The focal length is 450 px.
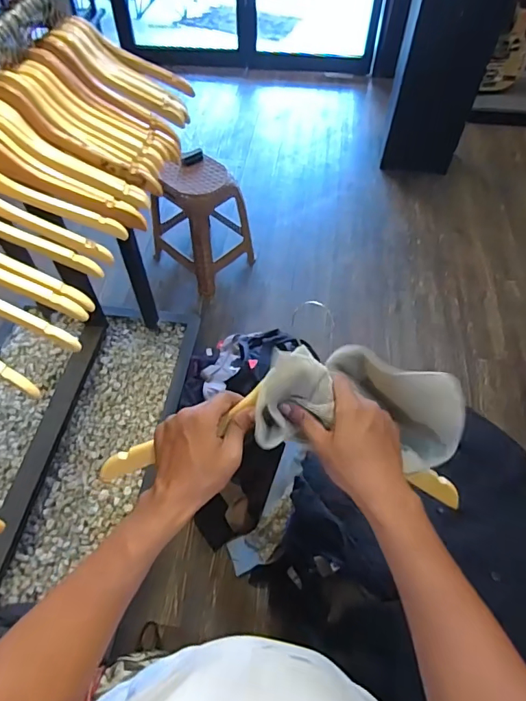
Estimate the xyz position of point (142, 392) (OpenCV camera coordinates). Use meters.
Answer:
(-0.436, 0.149, 1.636)

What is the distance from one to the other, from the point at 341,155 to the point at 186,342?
1.58 meters

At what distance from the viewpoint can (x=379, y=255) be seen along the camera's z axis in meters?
2.12

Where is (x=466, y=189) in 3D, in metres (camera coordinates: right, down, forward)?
(1.080, -0.858, 2.391)

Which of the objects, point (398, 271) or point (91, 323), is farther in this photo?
point (398, 271)

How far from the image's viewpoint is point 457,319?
1.92 metres

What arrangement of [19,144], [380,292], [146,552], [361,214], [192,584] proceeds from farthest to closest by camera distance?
1. [361,214]
2. [380,292]
3. [192,584]
4. [19,144]
5. [146,552]

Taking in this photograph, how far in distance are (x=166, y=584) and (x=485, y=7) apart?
8.308 feet

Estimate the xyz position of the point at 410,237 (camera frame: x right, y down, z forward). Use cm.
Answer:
(71.9, -55.5, 220.6)

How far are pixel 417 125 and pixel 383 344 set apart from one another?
123.0 cm

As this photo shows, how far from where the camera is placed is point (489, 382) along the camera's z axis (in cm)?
177.3

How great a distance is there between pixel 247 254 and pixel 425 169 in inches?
45.96

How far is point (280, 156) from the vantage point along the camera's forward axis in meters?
2.53

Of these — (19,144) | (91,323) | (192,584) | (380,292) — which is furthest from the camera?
(380,292)

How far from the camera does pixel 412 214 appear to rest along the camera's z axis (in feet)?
7.46

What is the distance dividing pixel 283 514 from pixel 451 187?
1.95m

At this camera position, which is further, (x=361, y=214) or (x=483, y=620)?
(x=361, y=214)

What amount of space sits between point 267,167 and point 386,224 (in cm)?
74.4

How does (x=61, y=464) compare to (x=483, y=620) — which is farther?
(x=61, y=464)

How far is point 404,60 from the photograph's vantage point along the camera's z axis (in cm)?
218.7

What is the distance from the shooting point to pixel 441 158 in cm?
239.6

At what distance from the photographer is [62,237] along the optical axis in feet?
2.16

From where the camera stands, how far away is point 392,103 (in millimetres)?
2406
